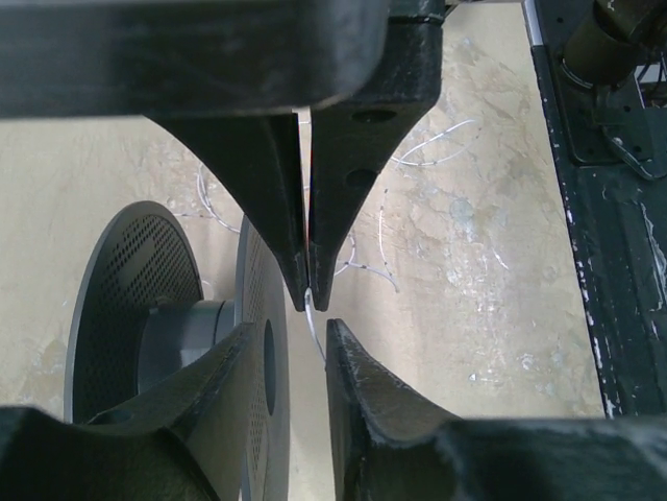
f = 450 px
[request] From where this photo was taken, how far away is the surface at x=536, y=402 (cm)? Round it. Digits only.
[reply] 35
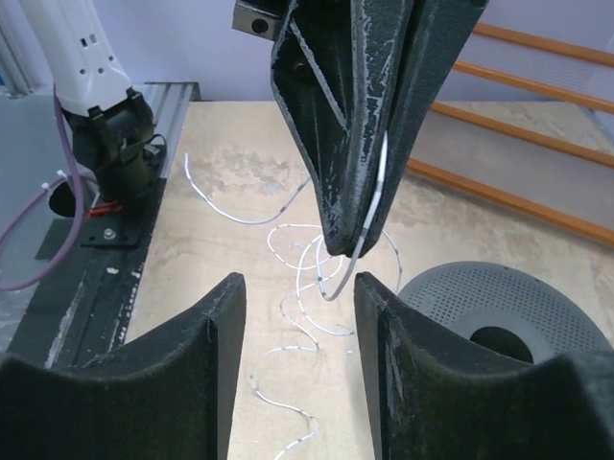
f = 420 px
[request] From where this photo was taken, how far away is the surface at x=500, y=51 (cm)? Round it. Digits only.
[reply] 59
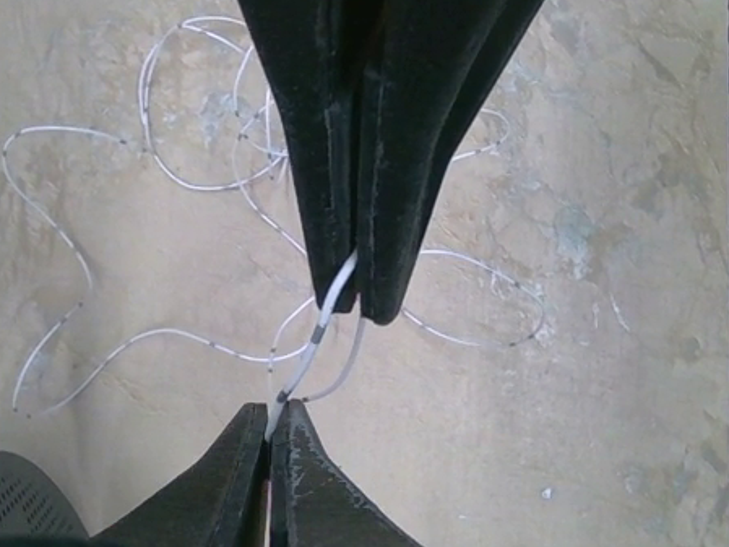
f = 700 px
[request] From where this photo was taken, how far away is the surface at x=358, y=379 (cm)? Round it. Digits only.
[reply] 35
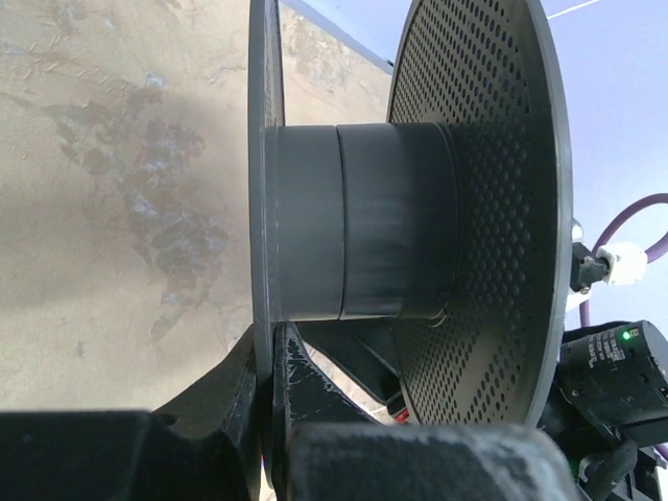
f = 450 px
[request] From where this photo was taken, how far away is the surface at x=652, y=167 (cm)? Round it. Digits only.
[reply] 68
